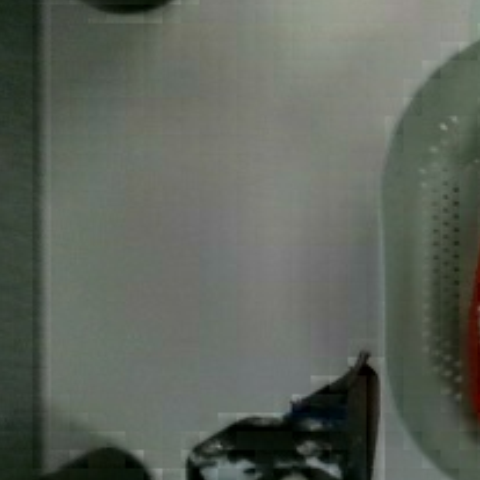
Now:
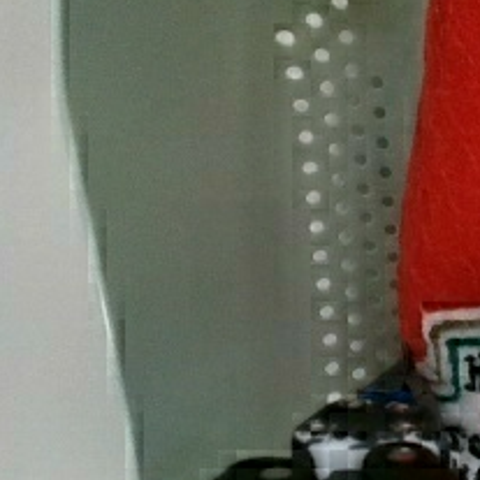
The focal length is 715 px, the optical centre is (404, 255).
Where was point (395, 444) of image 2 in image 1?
on the gripper
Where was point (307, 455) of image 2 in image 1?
on the gripper
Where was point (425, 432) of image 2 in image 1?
on the gripper
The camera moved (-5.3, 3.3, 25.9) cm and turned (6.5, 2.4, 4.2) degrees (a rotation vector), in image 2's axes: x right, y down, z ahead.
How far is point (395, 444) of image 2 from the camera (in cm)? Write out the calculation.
Match in image 1: it moves with the camera, so can't triangulate
Depth by eye: about 11.5 cm
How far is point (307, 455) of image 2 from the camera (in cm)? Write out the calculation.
Match in image 1: it moves with the camera, so can't triangulate
Depth by eye: about 11.3 cm
